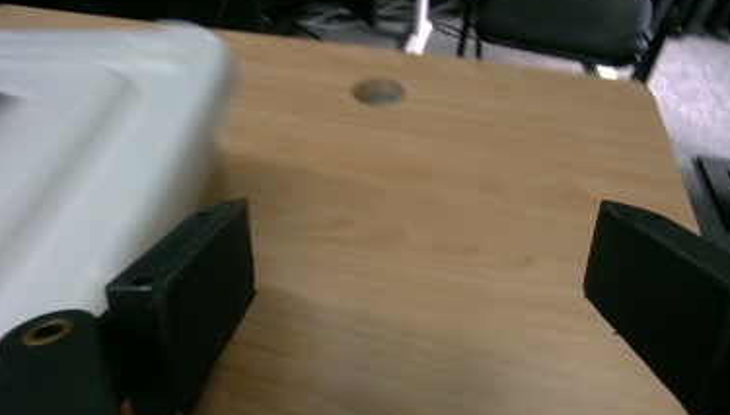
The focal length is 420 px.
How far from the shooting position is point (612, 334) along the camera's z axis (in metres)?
0.223

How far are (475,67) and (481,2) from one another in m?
0.744

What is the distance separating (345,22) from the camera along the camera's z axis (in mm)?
2029

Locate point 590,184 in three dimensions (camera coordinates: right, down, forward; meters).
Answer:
(0.165, -0.017, 0.302)

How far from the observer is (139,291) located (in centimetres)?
6.2

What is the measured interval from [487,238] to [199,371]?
22.6 centimetres

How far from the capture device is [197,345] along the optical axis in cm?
7.2

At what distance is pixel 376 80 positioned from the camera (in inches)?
16.11

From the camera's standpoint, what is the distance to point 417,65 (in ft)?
1.399

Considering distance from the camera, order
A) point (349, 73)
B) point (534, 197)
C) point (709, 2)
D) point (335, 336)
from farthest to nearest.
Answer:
point (709, 2)
point (349, 73)
point (534, 197)
point (335, 336)

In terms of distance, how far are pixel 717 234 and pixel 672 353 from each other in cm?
130.2

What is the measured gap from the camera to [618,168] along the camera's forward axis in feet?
1.028

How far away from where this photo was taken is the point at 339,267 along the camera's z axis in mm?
260

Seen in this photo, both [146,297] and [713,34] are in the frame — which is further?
[713,34]

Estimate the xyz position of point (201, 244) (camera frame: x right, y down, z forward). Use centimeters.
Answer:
(-2.9, 0.6, 7.5)

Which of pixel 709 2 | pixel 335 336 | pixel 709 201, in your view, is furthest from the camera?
pixel 709 2

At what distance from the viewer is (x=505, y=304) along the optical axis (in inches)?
9.37

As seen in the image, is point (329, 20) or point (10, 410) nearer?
point (10, 410)

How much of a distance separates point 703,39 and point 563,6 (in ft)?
4.145

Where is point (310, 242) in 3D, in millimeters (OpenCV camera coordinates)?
(-35, 23, 274)

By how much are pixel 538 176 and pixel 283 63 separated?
10.95 inches

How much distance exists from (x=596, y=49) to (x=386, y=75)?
723 mm

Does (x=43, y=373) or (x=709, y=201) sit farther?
(x=709, y=201)
